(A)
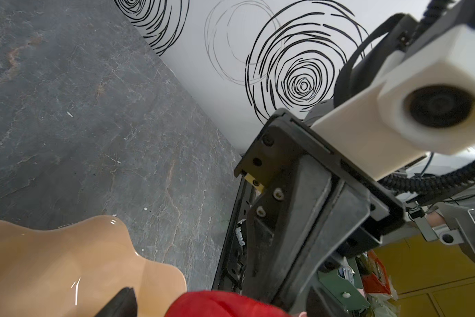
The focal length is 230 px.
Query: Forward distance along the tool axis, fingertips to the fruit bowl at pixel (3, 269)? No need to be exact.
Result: 0.07 m
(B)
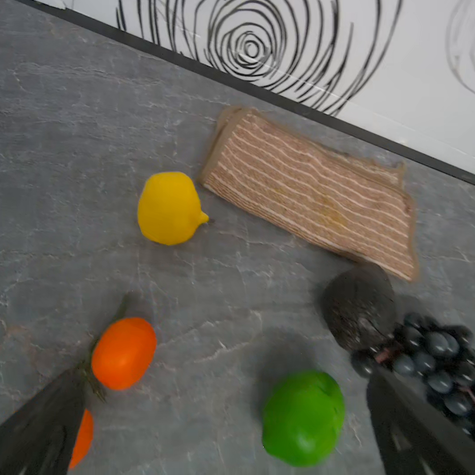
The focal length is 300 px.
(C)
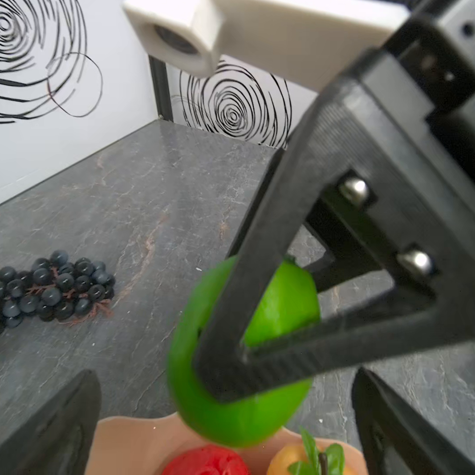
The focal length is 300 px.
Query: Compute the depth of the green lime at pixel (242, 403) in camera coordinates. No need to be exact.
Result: 0.09 m
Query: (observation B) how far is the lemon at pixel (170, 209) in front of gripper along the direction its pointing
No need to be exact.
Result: 0.14 m
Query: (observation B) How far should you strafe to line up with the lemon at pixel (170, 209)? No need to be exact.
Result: left: 0.04 m
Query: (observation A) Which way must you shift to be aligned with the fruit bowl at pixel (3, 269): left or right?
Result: left
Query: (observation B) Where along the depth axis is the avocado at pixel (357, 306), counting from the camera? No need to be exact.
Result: 0.24 m
